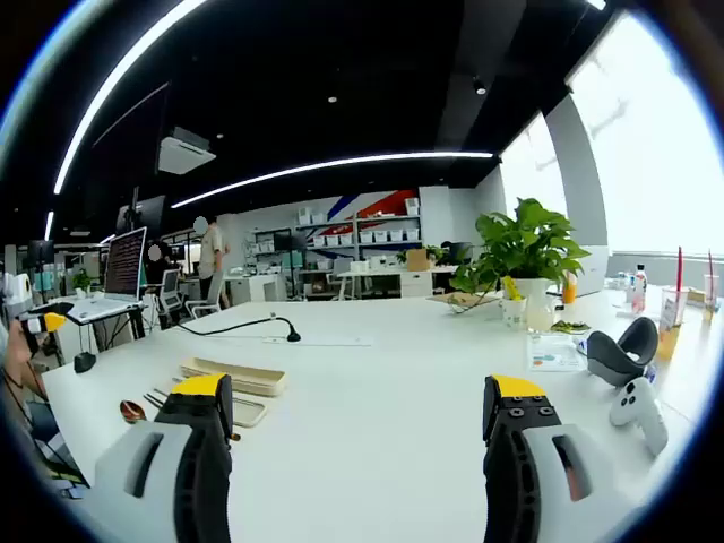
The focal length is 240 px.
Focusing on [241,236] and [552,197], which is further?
[241,236]

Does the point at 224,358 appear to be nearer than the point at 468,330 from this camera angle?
Yes

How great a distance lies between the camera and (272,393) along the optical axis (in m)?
0.323

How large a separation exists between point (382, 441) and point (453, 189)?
546.4 cm

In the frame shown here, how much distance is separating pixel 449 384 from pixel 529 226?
0.487 metres

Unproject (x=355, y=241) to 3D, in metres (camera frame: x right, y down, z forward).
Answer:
(-0.053, -0.624, 5.060)

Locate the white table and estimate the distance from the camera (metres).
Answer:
[373, 396], 0.325 metres

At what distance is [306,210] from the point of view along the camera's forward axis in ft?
17.473

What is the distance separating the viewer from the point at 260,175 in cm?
382.9

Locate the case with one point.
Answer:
(236, 377)

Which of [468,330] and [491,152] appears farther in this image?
[491,152]

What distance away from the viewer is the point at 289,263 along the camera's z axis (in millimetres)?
4216

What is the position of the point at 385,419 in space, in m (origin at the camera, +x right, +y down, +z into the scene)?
(0.035, 0.192, 0.266)

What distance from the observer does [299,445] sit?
0.713ft

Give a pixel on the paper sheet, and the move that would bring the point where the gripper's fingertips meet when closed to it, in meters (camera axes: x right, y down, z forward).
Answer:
[556, 353], offset (0.384, 0.110, 0.206)

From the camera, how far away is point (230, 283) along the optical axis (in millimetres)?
3290

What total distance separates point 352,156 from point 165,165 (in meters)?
2.991

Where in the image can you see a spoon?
(132, 411)

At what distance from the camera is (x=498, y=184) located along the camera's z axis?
142.77 inches

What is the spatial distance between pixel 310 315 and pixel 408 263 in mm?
2299

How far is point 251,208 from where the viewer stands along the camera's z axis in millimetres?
5510
